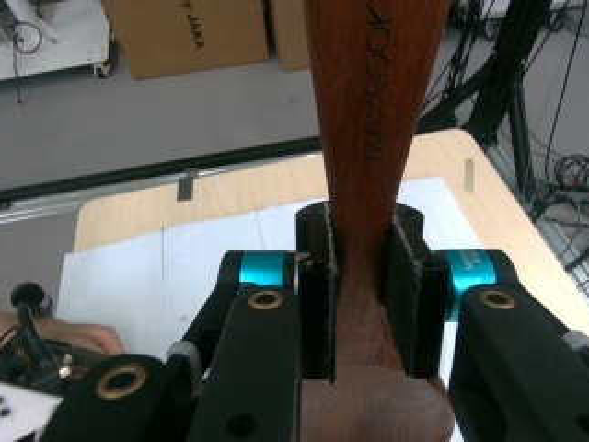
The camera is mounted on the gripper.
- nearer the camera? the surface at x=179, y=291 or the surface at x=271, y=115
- Comparing the surface at x=179, y=291 and the surface at x=271, y=115, the smaller distance from the camera belongs to the surface at x=179, y=291.
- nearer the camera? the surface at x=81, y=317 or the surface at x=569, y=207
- Comparing the surface at x=81, y=317 and the surface at x=569, y=207, the smaller distance from the camera belongs to the surface at x=81, y=317.
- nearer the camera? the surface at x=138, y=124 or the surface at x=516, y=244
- Comparing the surface at x=138, y=124 and the surface at x=516, y=244, the smaller distance from the camera belongs to the surface at x=516, y=244.
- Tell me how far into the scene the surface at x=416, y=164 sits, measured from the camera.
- Relative to the camera, the surface at x=416, y=164 sits at a depth of 57.9 centimetres.
